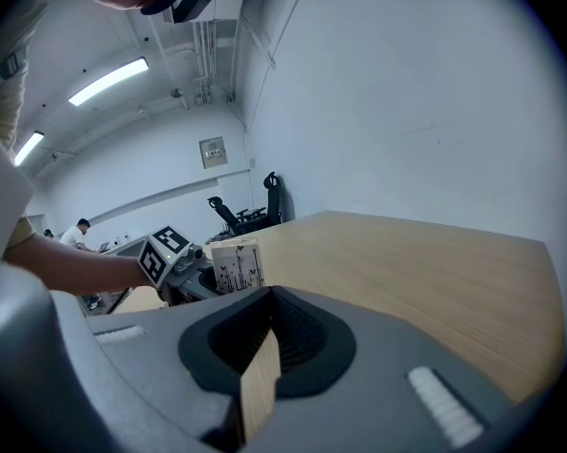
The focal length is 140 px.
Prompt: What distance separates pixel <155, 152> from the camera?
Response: 72.3 in.

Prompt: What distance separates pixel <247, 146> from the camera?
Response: 92.5 in.

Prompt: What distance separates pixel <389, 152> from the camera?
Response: 16.9 in.

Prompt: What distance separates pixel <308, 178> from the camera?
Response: 40.0 in.

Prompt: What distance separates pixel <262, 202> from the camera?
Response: 94.8 in.

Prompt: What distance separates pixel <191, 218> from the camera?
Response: 93.7 in.

